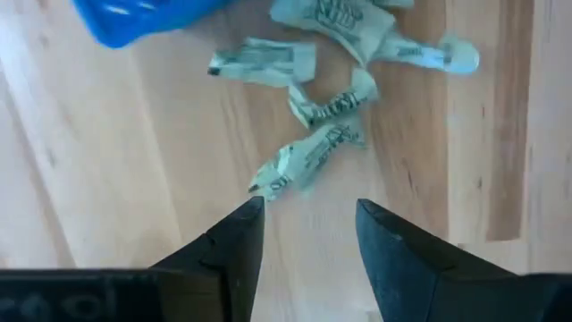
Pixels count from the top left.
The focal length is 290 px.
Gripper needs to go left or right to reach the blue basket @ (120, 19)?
left
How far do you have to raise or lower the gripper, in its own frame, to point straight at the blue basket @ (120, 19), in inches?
up 2.8 inches
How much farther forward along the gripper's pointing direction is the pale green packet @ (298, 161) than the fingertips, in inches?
about 2.4 inches
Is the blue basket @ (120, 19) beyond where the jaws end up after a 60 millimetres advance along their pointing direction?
no
